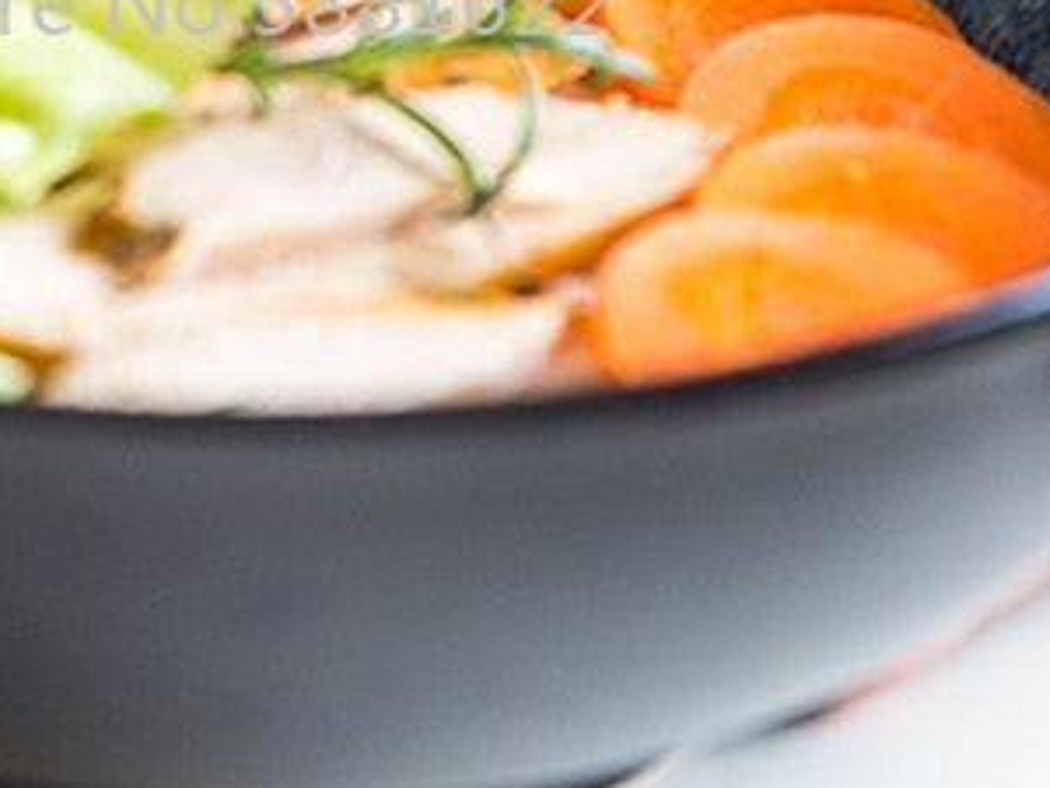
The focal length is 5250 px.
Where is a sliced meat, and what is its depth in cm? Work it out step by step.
Position in the image: (323, 358)
Edge pixels: (43, 386), (568, 344)
Apparent size = √((568 − 43)² + (386 − 344)²) = 527 px
True size ≈ 4.6 cm
Depth = focal length × true size / apparent size = 5250 × 4.6 / 527 = 45.8 cm
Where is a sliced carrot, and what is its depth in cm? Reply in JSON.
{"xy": [887, 92], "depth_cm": 51.1}
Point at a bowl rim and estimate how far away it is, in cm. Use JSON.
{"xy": [498, 415], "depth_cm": 39.1}
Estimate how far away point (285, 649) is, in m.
0.406
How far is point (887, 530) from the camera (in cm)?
41.2
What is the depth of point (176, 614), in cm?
40.3
